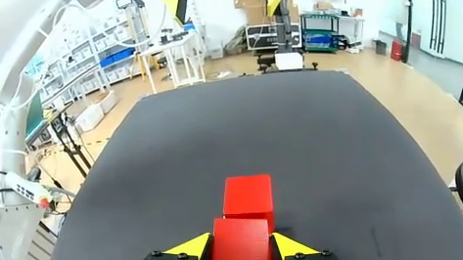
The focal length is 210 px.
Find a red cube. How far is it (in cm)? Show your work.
Pixel: (248, 199)
Edge pixels: (224, 203), (272, 203)
Apparent size = 272 - 224 = 48 px
True size ≈ 3.0 cm
Depth = focal length * true size / apparent size = 210 * 3.0 / 48 = 13.1 cm
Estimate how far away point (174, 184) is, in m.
0.306
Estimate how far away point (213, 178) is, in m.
0.305
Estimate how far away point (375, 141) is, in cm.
32.2
